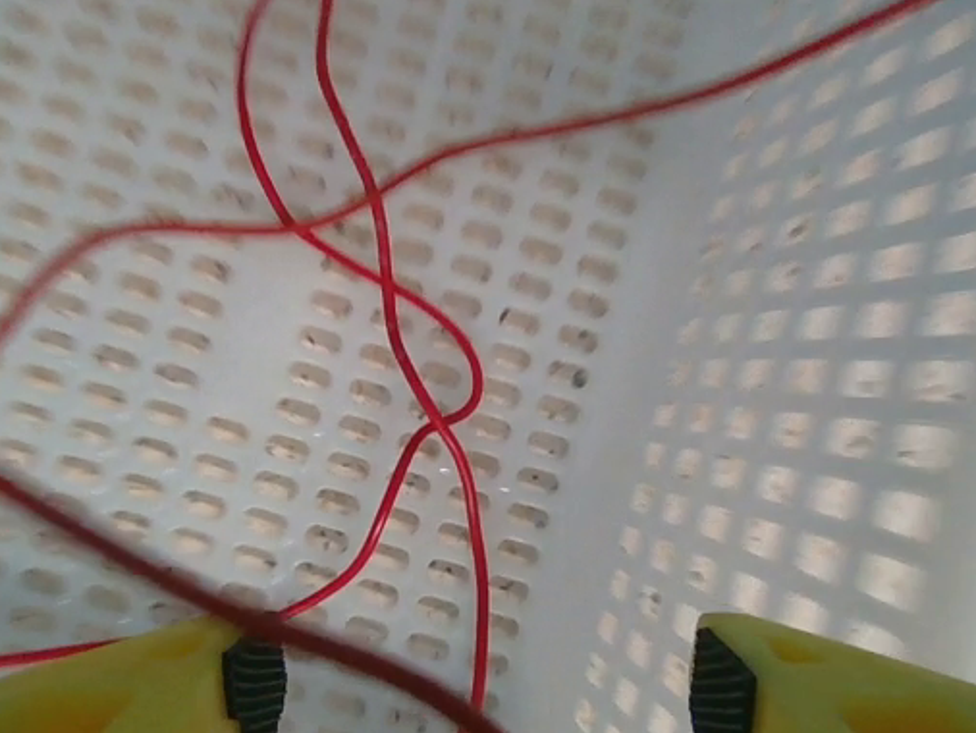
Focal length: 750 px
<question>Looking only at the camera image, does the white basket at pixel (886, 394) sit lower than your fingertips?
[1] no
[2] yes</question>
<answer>[1] no</answer>
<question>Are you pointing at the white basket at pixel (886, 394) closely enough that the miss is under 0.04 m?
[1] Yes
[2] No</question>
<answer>[2] No</answer>
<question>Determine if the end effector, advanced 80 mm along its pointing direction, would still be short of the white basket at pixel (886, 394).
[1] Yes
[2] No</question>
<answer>[2] No</answer>
